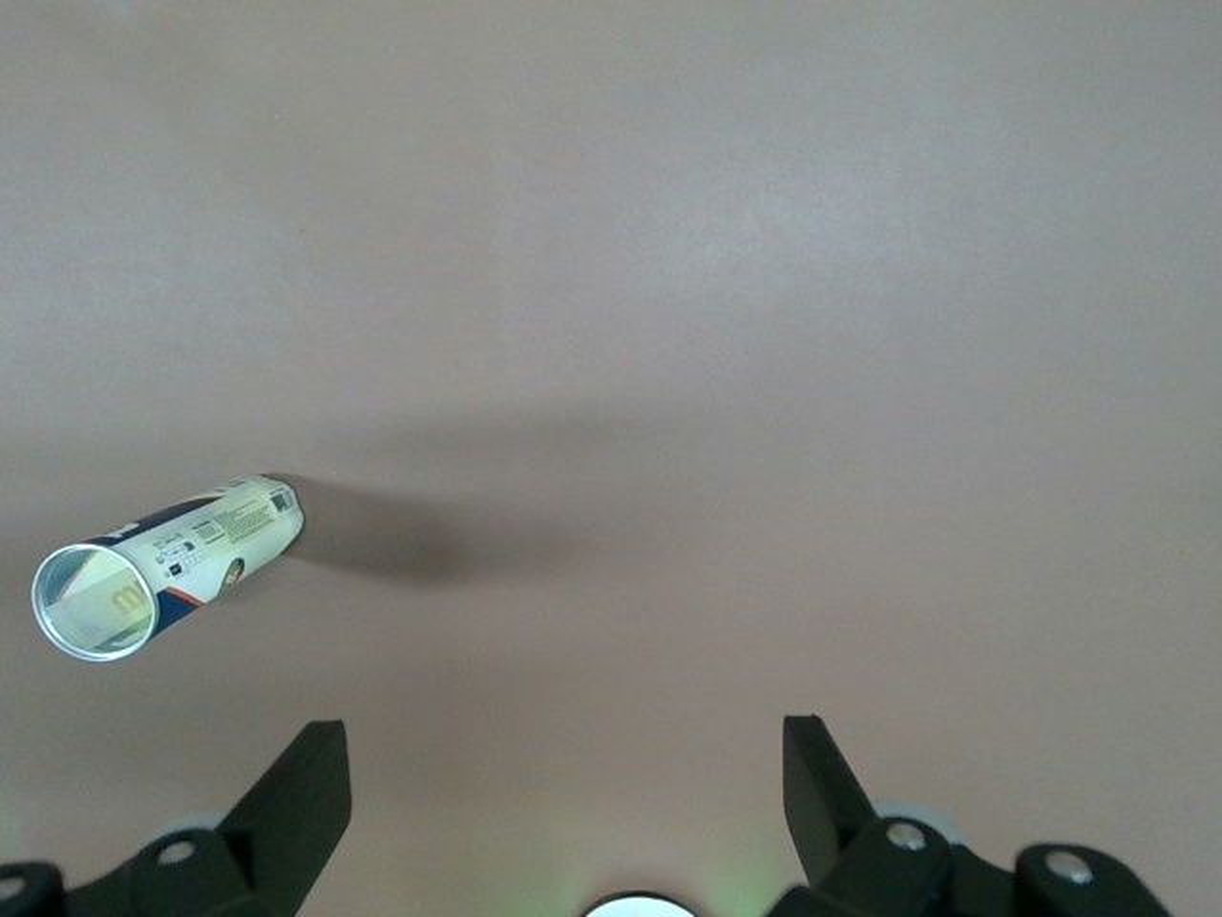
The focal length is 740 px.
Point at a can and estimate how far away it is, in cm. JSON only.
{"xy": [111, 591], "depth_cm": 49.9}
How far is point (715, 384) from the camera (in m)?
0.599
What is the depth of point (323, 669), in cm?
67.3
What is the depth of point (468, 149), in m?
0.574
